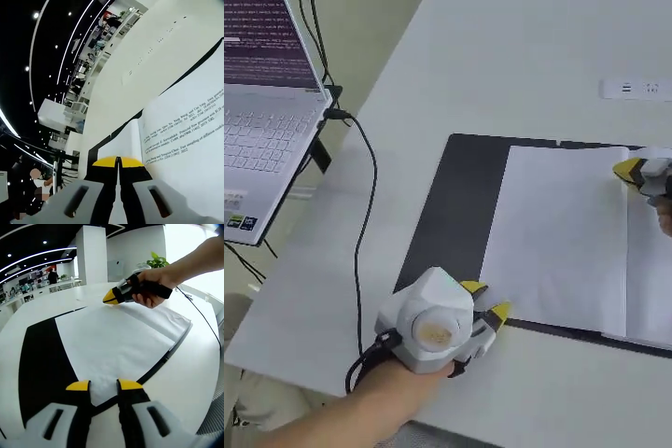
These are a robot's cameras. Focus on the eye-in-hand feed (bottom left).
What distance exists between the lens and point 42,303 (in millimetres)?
480

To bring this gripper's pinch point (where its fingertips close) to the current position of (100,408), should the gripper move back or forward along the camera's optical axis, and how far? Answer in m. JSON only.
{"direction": "back", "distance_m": 0.022}

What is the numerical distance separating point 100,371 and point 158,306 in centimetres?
33.2

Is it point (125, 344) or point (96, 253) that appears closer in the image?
point (125, 344)

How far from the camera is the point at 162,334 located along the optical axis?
196mm

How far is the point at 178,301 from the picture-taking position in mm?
509

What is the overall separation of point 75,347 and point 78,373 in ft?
0.196

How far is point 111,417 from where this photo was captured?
0.276 feet

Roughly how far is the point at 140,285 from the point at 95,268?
2846mm

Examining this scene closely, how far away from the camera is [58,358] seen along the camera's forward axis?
153 mm

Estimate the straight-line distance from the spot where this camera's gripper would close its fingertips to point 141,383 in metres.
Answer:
0.050

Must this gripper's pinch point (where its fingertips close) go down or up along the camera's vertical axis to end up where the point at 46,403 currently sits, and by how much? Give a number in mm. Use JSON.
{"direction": "down", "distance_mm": 32}

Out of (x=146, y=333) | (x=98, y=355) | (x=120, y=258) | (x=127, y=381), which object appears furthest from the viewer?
(x=120, y=258)

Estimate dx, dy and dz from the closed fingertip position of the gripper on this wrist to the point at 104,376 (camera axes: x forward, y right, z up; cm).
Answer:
(1.2, -0.3, 0.2)

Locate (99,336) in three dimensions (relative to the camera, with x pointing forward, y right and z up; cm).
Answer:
(19.8, -2.5, -0.1)

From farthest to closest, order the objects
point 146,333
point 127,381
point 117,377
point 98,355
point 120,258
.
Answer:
1. point 120,258
2. point 146,333
3. point 98,355
4. point 117,377
5. point 127,381

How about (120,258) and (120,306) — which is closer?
(120,306)

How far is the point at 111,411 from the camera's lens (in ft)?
0.298

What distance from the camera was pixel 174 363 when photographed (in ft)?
0.476

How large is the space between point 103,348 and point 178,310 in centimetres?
39.6

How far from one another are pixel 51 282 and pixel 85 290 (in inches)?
159.31

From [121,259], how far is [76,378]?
3.616 meters

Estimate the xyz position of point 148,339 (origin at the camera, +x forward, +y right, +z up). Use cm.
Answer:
(18.6, 7.3, -0.6)

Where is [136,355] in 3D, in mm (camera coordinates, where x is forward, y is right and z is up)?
(156, 40, -32)

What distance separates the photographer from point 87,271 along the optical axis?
2.263 metres

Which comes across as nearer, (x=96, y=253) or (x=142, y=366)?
(x=142, y=366)

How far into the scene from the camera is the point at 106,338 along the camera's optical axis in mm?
194
